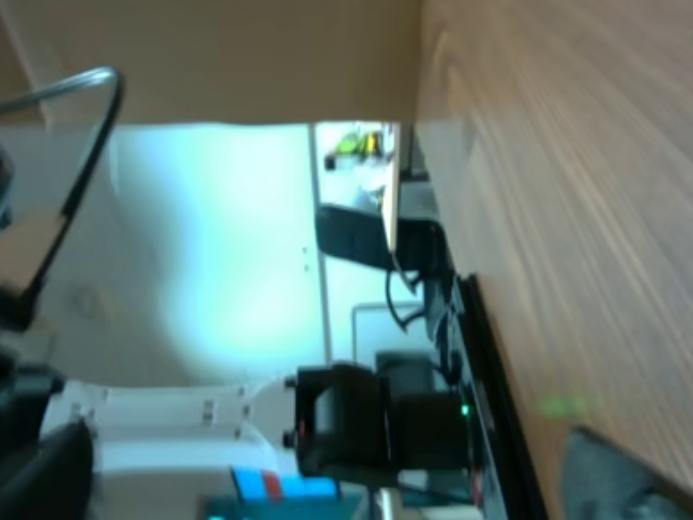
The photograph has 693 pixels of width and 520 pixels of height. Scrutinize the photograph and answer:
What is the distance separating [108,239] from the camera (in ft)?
11.15

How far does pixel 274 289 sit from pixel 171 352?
3.019 feet

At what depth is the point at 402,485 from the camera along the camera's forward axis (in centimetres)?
45.3

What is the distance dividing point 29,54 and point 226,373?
132.92 inches

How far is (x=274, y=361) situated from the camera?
154.98 inches

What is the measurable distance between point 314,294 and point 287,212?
61.5 cm

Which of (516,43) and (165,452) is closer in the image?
(516,43)

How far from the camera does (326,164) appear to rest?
8.577 ft

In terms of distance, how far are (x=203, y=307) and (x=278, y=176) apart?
43.22 inches

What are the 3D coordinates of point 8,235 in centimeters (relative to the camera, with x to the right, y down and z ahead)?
(-10.7, -0.8, 18.0)

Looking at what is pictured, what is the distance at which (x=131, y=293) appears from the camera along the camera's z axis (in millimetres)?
3630

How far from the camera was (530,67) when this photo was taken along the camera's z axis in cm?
36.9

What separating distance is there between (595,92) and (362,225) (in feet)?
8.10

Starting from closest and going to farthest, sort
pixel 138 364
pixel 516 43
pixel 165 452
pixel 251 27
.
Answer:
1. pixel 516 43
2. pixel 165 452
3. pixel 251 27
4. pixel 138 364

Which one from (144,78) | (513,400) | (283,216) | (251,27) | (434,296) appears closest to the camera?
(513,400)

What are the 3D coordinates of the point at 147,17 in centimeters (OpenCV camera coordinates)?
(-27.8, -34.0, 78.9)

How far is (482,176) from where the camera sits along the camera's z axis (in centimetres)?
50.9

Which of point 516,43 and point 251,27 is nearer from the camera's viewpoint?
point 516,43

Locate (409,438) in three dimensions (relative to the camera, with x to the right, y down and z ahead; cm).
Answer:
(4.7, 13.6, 45.0)

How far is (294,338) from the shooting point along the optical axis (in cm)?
381.7

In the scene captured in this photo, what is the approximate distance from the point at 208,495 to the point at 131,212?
6.337ft

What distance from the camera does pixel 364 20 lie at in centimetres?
78.4
